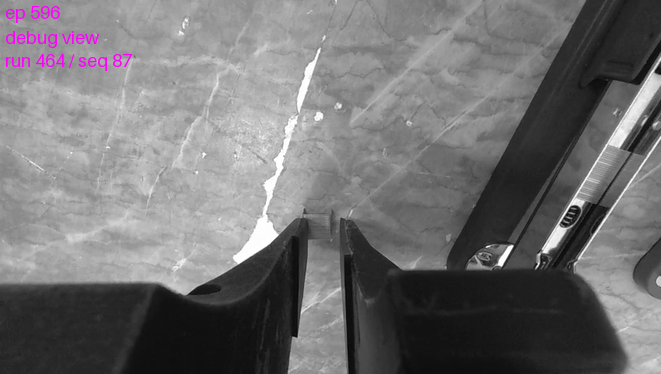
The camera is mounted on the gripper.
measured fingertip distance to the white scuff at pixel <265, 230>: 3.0 cm
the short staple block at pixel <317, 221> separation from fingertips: 0.5 cm
